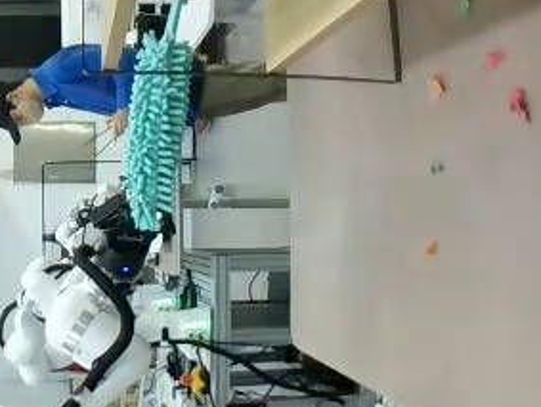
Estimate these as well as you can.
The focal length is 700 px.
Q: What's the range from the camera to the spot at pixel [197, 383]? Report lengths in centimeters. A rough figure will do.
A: 248 centimeters
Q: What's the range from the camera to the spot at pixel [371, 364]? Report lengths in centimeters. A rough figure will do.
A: 86 centimeters
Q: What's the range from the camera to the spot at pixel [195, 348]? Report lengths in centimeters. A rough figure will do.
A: 246 centimeters
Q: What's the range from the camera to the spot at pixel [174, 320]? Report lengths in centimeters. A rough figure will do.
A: 269 centimeters
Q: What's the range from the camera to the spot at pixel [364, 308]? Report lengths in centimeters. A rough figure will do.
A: 88 centimeters
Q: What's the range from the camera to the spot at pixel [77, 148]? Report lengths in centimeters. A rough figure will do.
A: 642 centimeters
